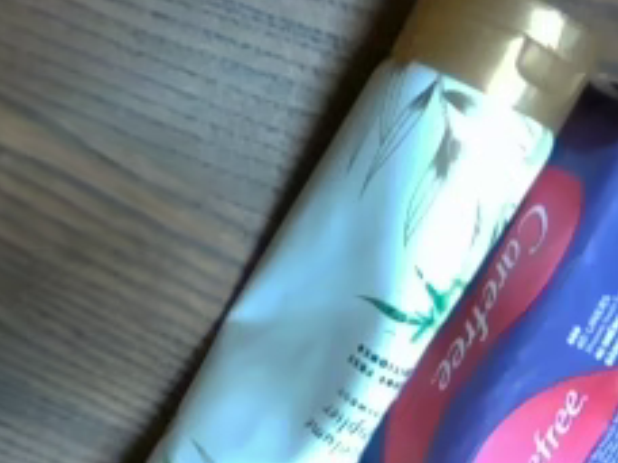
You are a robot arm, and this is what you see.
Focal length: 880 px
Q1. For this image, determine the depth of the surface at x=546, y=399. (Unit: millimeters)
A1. Depth: 224 millimeters.

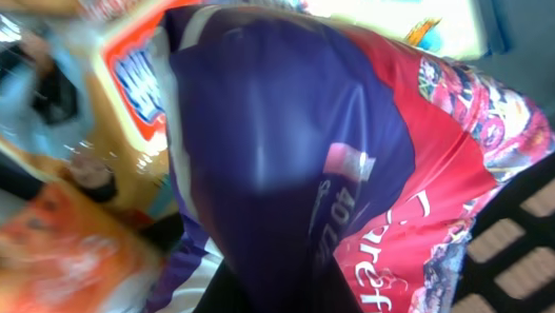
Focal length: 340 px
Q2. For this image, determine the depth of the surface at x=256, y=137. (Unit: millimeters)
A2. Depth: 74 millimeters.

